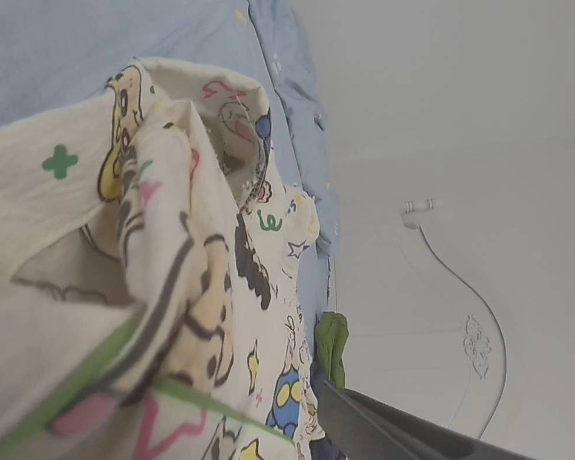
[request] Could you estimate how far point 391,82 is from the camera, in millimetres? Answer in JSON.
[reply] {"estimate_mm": 1599}
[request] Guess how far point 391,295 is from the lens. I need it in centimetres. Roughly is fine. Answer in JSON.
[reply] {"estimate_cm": 121}
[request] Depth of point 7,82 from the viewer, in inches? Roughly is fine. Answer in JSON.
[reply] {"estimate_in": 2}
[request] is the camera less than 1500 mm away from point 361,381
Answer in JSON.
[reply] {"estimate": true}
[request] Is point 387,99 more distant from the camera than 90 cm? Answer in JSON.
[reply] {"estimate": true}
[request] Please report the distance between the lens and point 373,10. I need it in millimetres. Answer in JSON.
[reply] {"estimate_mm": 1327}
